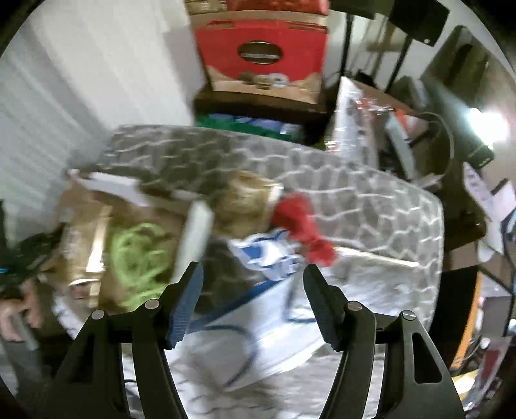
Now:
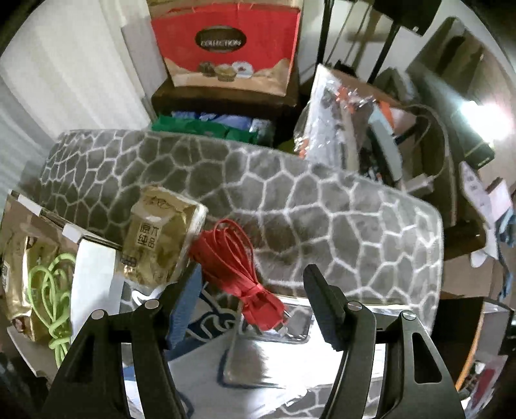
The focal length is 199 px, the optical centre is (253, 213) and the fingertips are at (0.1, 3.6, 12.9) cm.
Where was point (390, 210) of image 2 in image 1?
[400, 195]
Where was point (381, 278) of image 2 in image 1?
[395, 241]
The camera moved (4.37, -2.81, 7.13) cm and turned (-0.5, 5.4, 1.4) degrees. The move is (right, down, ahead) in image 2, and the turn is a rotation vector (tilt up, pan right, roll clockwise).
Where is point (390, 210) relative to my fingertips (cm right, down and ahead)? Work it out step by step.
Match in image 1: (400, 195)
Lens distortion: too large to triangulate
Depth by eye: about 16.2 cm
Right of the camera: about 13.5 cm
Down from the camera: about -0.3 cm
Offset = (right, down, depth) - fingertips = (13.5, -0.3, 16.2) - (0.1, 3.6, 12.9) = (13.4, -3.9, 3.3) cm
Would the fingertips close on that exact spot? no
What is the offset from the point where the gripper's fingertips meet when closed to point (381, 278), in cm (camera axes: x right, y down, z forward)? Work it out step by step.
Match in image 1: (395, 241)
Lens distortion: too large to triangulate
Depth by eye: about 14.3 cm
Right of the camera: about 11.3 cm
Down from the camera: about 5.8 cm
Offset = (right, down, depth) - fingertips = (11.3, 5.8, 14.3) - (0.1, 3.6, 12.9) = (11.2, 2.2, 1.4) cm
Would the fingertips close on that exact spot? no
